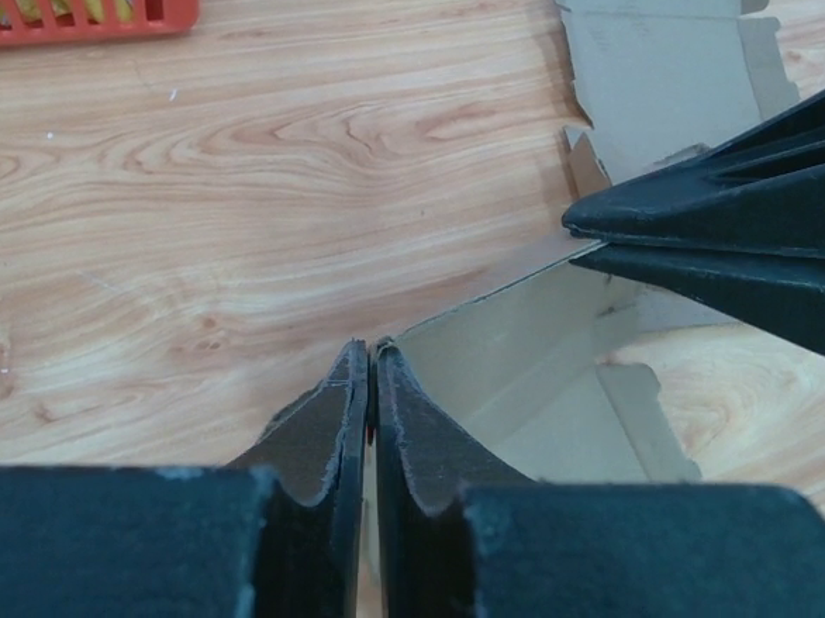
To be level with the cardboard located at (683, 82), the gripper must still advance 26.1cm.
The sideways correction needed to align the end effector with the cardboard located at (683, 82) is 19.5cm to the right.
